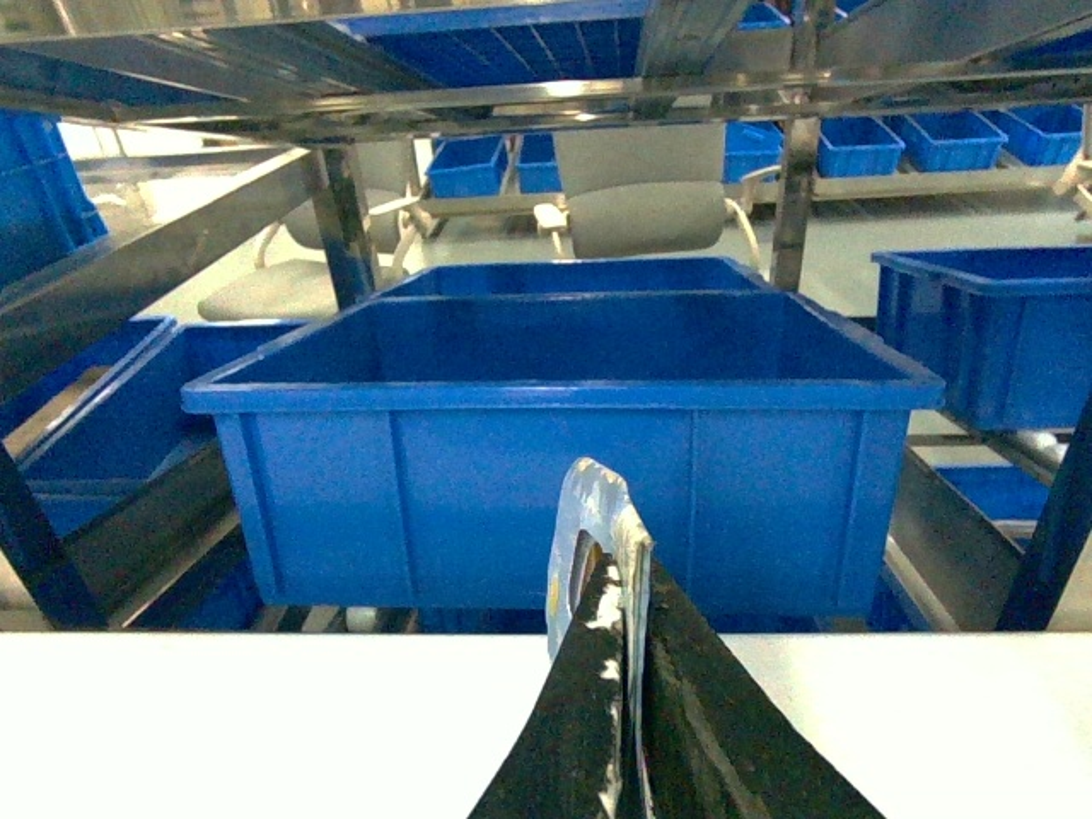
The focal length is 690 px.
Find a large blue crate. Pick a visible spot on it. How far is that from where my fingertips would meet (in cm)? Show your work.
Where the fingertips would meet: at (626, 577), depth ≈ 10.0 cm
Large blue crate: at (403, 435), depth ≈ 43.5 cm
Forward = object depth − fingertip depth = 43.5 − 10.0 = 33.5 cm
Right of the fingertips ≈ -11.1 cm
Down from the fingertips ≈ -1.4 cm
Distance = √(forward² + right² + down²) = √(33.5² + (-11.1)² + (-1.4)²) = 35.3 cm
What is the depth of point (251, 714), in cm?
36.2
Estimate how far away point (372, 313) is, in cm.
75.2
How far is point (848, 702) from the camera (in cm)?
35.0
